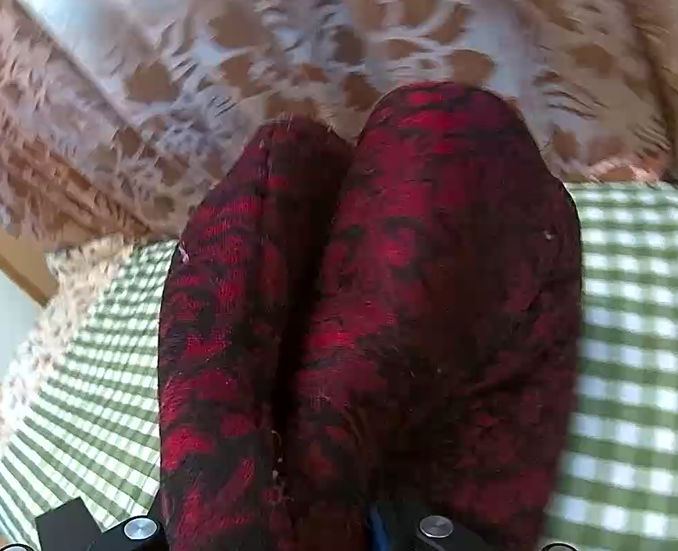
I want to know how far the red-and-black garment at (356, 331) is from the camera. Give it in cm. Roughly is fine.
I'd estimate 11 cm.
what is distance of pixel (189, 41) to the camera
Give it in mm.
It's about 369 mm away.
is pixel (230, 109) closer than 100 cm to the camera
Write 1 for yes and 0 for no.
1
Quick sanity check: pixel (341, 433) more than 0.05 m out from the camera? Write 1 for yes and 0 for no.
1
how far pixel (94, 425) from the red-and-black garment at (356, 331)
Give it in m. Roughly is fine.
Around 0.53 m.
